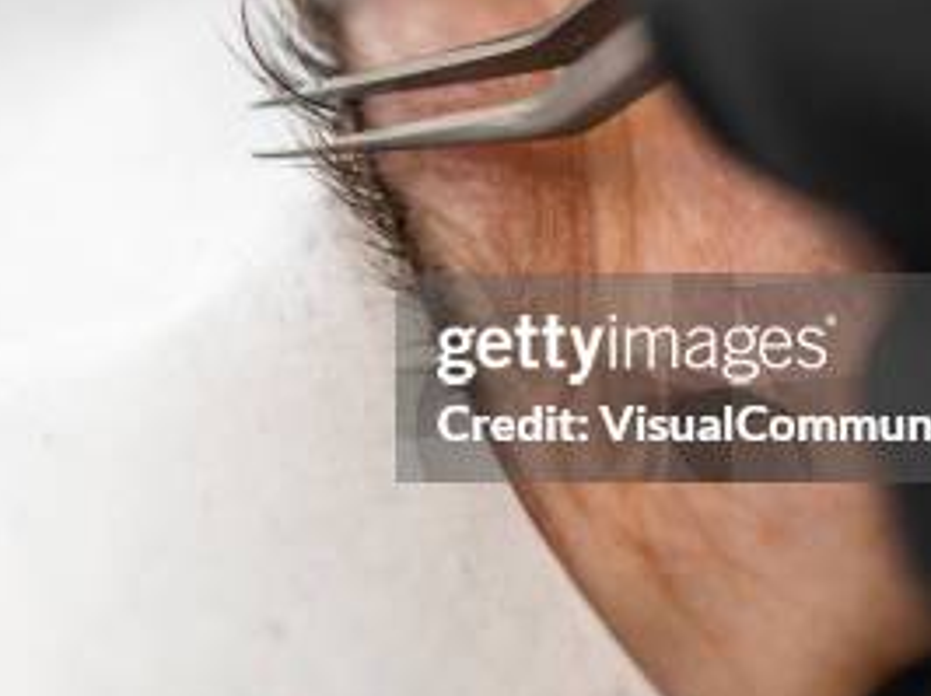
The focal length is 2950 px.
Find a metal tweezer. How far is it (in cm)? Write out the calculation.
Location: (558, 110)
Edge pixels: (260, 155), (649, 43)
Size in the image = sqrt((649 - 260)**2 + (155 - 43)**2) = 405 px
Physical size ~ 2.0 cm
Distance from the camera = focal length * physical size / size in the image = 2950 * 2.0 / 405 = 14.6 cm
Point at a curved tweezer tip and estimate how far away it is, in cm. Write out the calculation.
Location: (526, 117)
Edge pixels: (260, 159), (656, 68)
Size in the image = sqrt((656 - 260)**2 + (159 - 68)**2) = 406 px
Physical size ~ 2.0 cm
Distance from the camera = focal length * physical size / size in the image = 2950 * 2.0 / 406 = 14.5 cm
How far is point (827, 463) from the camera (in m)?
0.15
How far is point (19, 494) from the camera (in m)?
0.16
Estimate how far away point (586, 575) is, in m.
0.16
